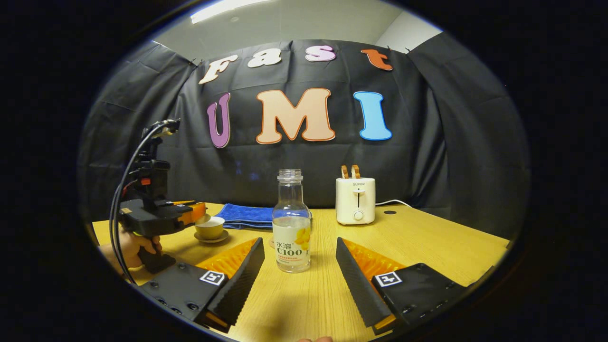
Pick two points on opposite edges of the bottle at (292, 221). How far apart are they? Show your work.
Real size ≈ 5.7 cm
Edge pixels: (272, 221), (310, 221)
Size in pixels = 310 - 272 = 38 px
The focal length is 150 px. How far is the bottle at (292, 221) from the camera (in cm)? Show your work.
Depth = focal length × real size / size in pixels = 150 × 5.7 / 38 = 22.5 cm
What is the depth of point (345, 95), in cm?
54.6
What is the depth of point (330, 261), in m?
0.239
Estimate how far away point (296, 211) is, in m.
0.209
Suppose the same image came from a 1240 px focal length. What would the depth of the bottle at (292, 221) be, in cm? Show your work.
Depth = focal length × real size / size in pixels = 1240 × 5.7 / 38 = 186.0 cm
